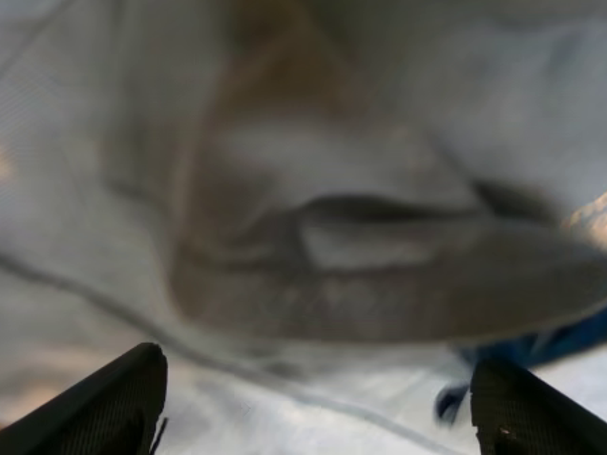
1. Give me the side offset to the cloth @ <81, 88>, measured from the fingertips.
left: 2.0in
2. What's the camera depth reading for the cloth @ <81, 88>?
3.6in
